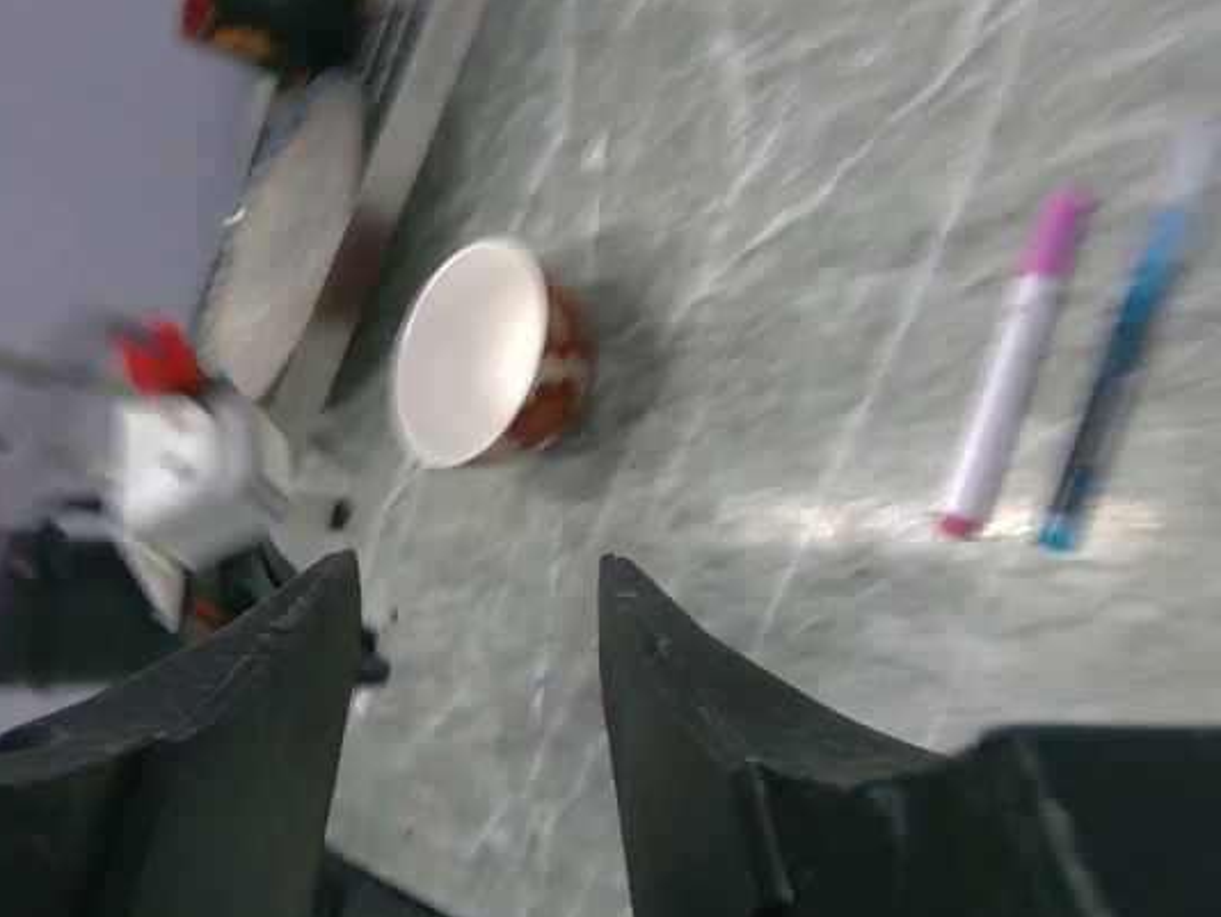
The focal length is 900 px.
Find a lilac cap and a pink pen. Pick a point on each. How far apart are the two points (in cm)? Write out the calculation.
Lilac cap: at (1062, 222), depth ≈ 30.0 cm
Pink pen: at (1030, 319), depth ≈ 30.6 cm
Offset across the image ≈ 3.2 cm
Depth offset = 30.6 - 30.0 = 0.6 cm
Total distance = √(offset across the image² + depth offset²) = √(3.2² + 0.6²) = 3.3 cm
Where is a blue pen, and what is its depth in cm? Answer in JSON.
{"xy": [1171, 229], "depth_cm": 27.9}
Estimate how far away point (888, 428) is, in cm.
34.0
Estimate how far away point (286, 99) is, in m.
0.727
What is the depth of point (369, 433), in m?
0.617
